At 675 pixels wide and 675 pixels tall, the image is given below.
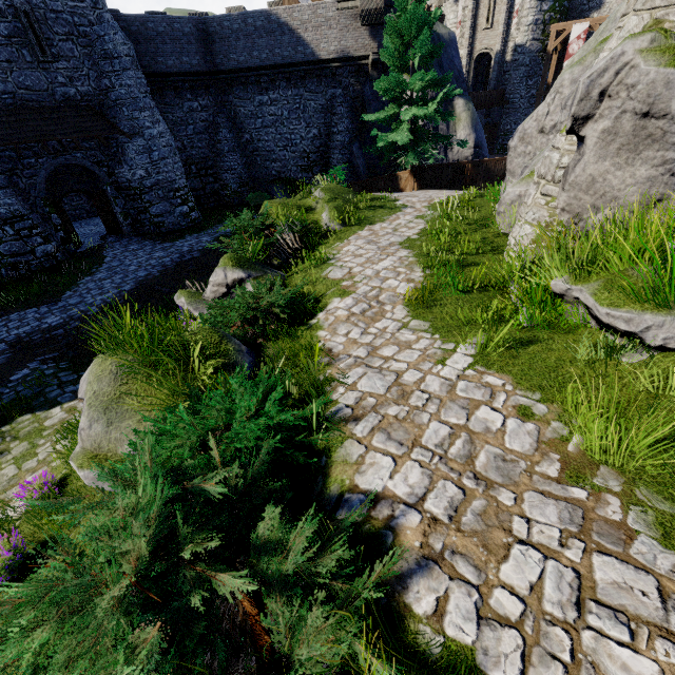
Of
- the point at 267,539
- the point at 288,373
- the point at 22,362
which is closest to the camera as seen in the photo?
the point at 267,539

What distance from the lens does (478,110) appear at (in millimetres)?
26766

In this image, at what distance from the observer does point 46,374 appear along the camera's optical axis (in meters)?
8.93

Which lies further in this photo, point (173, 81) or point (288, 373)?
point (173, 81)

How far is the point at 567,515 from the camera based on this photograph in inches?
104

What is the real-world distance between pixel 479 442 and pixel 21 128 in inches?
863

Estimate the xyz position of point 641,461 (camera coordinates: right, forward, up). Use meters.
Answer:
(2.69, 2.98, -1.10)

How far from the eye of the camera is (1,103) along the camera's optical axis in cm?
1474

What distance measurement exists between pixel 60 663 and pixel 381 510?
83.0 inches

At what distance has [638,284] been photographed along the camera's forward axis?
3.92 metres

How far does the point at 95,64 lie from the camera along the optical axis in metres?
16.8

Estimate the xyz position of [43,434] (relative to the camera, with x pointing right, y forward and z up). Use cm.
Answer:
(-620, 712, -204)

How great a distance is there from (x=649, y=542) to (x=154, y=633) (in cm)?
323

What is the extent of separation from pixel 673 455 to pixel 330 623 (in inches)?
117

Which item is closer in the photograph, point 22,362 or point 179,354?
point 179,354

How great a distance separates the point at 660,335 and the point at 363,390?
3.20 metres

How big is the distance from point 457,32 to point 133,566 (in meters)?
43.9

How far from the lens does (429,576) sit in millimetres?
2324

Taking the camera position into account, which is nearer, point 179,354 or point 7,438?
point 179,354

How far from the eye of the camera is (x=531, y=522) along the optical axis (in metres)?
2.61

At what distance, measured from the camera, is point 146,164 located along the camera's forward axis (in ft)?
62.2

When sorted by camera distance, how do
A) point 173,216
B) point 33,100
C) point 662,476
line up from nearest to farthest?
1. point 662,476
2. point 33,100
3. point 173,216

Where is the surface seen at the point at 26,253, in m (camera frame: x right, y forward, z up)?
(-14.75, 16.03, 3.98)
